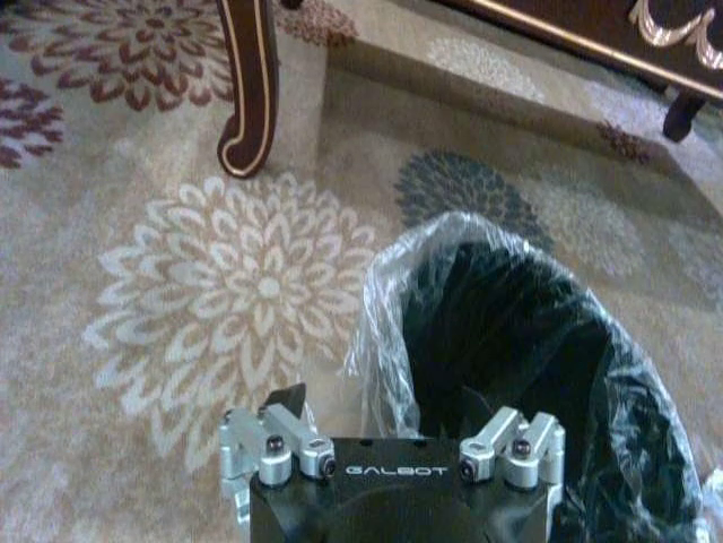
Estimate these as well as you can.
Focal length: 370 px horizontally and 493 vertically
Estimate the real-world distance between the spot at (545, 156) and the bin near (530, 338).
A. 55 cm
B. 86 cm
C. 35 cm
B

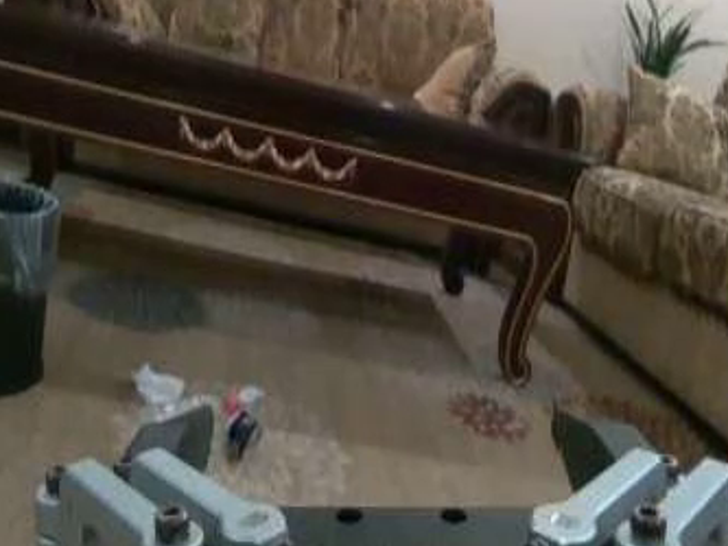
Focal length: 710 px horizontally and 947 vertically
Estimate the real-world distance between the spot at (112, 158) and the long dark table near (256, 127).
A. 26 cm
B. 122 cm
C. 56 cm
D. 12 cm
B

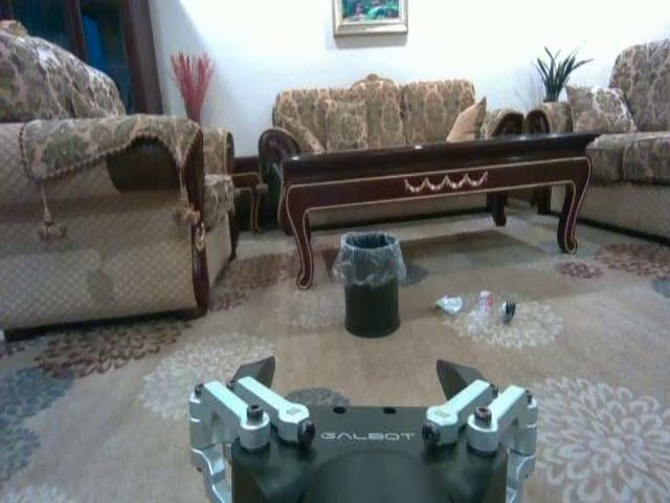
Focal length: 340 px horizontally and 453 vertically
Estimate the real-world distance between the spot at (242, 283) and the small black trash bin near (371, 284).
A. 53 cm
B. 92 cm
B

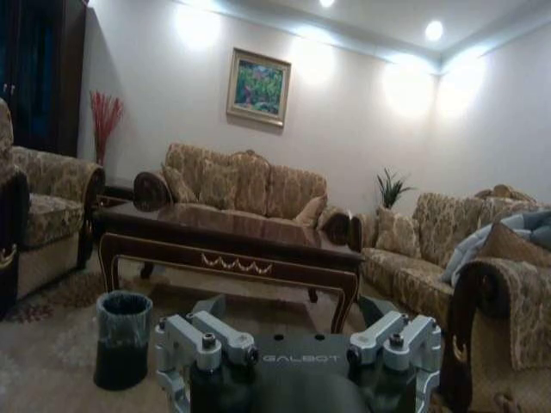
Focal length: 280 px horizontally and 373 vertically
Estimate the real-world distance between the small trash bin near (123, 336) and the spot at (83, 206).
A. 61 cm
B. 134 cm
B

